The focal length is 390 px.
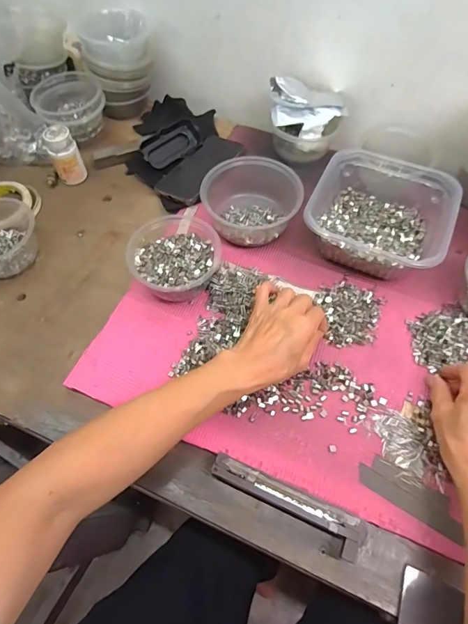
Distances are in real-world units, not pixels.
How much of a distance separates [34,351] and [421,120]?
25.75 inches

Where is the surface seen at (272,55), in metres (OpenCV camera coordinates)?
(0.061, -0.409, 0.616)

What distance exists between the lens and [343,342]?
48.1cm

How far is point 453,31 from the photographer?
51.7 cm

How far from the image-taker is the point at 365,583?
37.6 centimetres

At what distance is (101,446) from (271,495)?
170 millimetres

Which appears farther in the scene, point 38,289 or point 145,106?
point 145,106

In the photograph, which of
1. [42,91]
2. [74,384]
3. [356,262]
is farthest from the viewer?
[42,91]

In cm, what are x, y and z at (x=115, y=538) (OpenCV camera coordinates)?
(-28.7, 54.5, 95.6)

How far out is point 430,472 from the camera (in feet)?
1.34

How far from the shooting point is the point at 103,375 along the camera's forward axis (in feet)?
1.52

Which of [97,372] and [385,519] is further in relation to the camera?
[97,372]

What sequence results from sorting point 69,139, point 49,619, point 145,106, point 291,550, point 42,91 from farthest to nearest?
1. point 49,619
2. point 145,106
3. point 42,91
4. point 69,139
5. point 291,550

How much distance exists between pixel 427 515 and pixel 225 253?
387mm

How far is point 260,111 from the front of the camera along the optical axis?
68.8 centimetres

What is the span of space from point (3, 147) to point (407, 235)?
65.5cm

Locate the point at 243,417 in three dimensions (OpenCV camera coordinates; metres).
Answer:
(0.010, 0.117, 0.439)

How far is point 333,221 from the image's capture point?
21.01 inches

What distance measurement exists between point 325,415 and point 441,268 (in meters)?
0.28

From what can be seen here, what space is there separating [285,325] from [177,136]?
16.89 inches

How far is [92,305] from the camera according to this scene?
514mm

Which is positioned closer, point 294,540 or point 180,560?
point 294,540

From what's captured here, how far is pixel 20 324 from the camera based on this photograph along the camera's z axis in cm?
50.4
